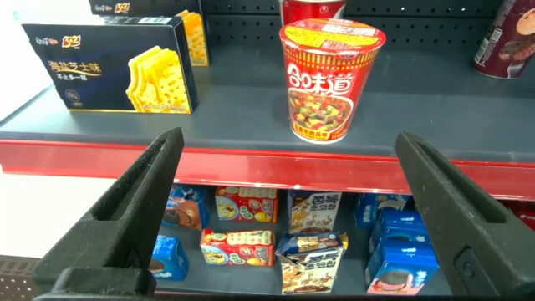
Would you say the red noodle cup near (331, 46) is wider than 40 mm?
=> yes
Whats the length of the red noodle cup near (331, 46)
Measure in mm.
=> 120 mm
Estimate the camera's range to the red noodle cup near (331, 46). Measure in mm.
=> 227 mm
